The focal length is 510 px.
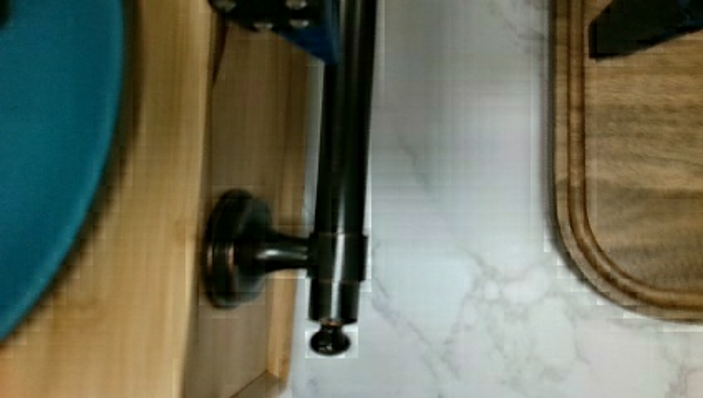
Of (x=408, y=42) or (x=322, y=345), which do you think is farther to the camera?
(x=408, y=42)

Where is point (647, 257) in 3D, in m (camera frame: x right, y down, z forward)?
(0.142, 0.032, 0.252)

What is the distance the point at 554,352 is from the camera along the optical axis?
0.27 meters

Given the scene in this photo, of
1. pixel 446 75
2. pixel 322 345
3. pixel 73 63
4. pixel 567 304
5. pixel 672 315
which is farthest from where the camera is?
pixel 446 75

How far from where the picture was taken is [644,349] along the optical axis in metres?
0.26

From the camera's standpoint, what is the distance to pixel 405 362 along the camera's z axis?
0.29 meters

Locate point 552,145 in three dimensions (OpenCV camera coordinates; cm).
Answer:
(10.5, -2.6, 27.7)

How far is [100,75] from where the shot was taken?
0.535ft

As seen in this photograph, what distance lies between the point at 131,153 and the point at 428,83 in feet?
0.57

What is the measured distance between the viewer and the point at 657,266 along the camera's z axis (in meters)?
0.25

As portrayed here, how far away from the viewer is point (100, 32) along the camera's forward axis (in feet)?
0.54

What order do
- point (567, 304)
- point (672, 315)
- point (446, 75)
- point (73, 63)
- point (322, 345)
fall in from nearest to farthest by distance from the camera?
point (73, 63) → point (322, 345) → point (672, 315) → point (567, 304) → point (446, 75)

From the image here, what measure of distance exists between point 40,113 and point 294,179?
134 millimetres

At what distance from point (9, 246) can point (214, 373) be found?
0.09 meters

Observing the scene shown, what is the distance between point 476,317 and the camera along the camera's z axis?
0.28m

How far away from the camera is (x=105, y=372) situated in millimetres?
176

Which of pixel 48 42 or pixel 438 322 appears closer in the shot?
pixel 48 42

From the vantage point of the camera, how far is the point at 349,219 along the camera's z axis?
0.21 meters

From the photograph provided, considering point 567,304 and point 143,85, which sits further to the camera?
point 567,304

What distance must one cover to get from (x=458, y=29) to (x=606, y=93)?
8.7cm

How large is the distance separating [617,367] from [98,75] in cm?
27.2

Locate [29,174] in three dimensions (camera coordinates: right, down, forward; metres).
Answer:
(-0.116, -0.007, 0.181)

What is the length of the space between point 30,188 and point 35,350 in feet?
0.19
